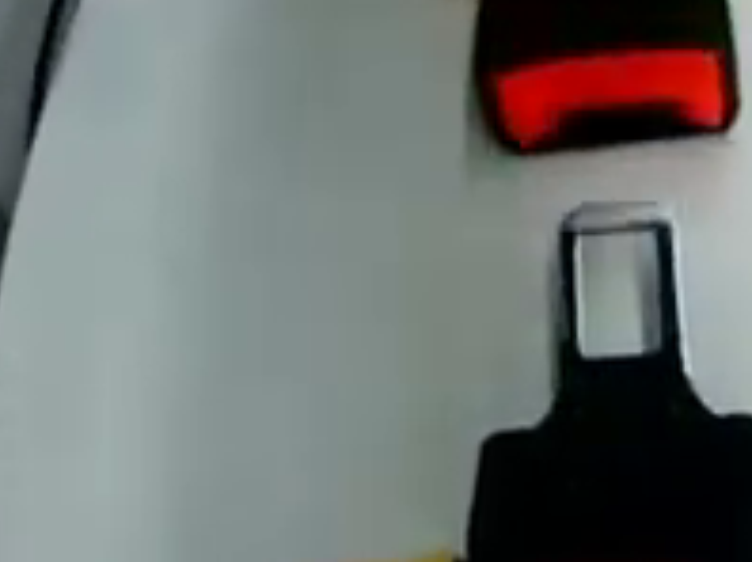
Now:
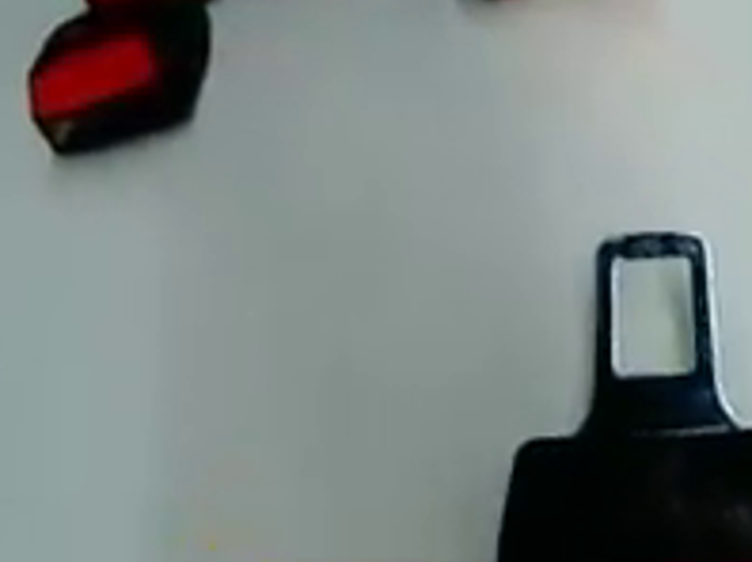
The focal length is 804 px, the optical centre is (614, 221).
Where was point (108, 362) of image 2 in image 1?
out of view
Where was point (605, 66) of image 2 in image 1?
out of view
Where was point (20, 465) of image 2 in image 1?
out of view
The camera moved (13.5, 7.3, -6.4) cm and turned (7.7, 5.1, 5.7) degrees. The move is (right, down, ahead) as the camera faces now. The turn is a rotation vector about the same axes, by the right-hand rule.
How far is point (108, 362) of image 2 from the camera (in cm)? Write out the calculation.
Same point in image 1: out of view, so can't triangulate
Depth ≈ 16.2 cm
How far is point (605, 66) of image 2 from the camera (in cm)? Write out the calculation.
Same point in image 1: out of view, so can't triangulate
Depth ≈ 19.5 cm
